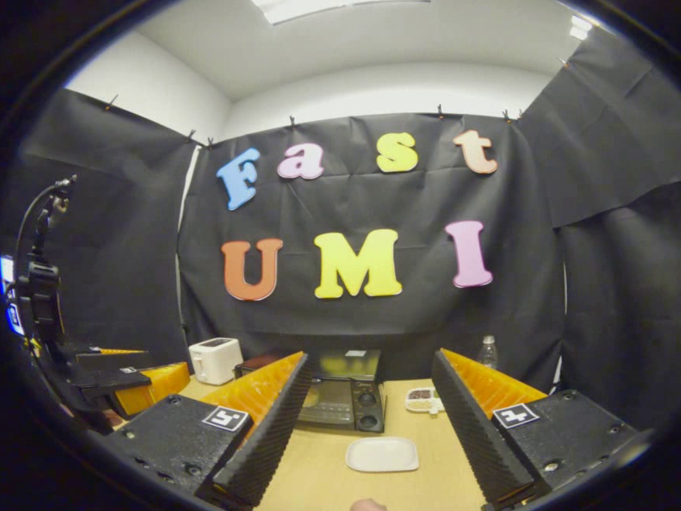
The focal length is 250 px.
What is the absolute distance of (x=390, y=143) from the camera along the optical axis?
1103 millimetres

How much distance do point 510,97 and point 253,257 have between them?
2342mm

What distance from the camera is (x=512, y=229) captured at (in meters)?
0.88

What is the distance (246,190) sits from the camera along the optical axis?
115.5 cm

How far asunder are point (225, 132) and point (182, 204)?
47.60 inches

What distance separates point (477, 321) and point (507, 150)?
0.96 meters

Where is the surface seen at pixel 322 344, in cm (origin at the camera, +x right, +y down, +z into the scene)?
(-7.9, 40.8, 95.1)

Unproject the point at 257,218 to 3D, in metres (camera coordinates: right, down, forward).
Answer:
(-0.398, -0.198, 1.129)

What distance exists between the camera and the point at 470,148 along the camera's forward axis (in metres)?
1.00

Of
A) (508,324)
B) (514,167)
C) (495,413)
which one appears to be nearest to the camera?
(495,413)

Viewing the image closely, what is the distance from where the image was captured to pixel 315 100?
1674 mm

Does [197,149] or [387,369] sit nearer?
[387,369]

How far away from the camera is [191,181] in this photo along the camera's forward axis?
1.18 metres

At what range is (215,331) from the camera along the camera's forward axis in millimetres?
1044

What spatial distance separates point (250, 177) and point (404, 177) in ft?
2.51

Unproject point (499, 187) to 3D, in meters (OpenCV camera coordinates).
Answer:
(0.704, -0.354, 0.913)

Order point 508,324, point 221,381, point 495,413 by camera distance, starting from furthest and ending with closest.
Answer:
point 508,324
point 221,381
point 495,413

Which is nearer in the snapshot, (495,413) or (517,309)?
(495,413)

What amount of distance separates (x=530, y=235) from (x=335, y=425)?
3.534ft

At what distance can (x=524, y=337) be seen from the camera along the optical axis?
759 millimetres

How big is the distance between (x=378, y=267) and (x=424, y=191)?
0.44 m

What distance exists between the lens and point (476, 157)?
0.98m

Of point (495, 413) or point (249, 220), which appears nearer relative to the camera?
point (495, 413)
